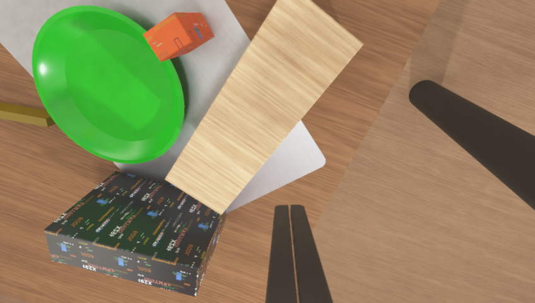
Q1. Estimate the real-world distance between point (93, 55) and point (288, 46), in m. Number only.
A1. 0.236

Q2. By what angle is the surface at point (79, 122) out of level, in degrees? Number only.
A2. 46

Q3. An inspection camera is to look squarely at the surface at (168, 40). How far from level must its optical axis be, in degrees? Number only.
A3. 90

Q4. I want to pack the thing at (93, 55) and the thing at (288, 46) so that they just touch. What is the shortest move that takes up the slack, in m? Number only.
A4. 0.021

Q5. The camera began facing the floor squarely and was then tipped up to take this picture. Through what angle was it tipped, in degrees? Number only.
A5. 27

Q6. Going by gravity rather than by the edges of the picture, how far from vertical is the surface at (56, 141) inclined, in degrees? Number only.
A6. 90

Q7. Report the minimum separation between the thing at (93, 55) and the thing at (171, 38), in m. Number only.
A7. 0.011

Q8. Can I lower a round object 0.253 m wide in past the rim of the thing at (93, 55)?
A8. No

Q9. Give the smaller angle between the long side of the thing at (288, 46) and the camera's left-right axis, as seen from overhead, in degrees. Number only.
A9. 55

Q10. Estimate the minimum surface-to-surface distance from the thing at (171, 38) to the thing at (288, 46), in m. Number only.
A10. 0.043

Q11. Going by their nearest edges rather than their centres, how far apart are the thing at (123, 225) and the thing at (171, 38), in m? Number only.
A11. 0.172

